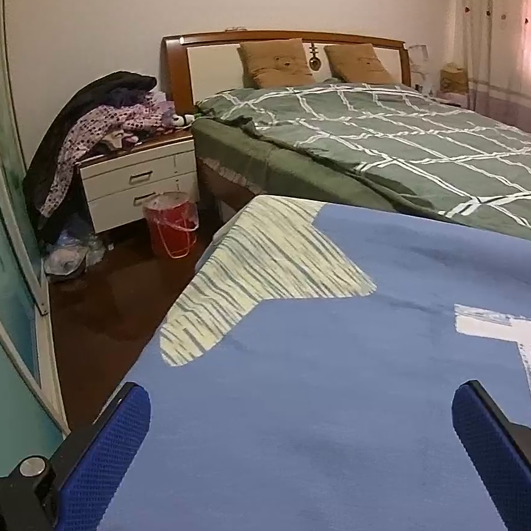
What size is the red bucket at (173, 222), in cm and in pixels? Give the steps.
Actual size ~ 31.4 cm
Edge pixels: (166, 192), (176, 259)
Apparent size = sqrt((176 - 166)**2 + (259 - 192)**2) = 68 px
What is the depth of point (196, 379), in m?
0.193
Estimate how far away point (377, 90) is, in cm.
208.7
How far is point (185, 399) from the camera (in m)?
0.182
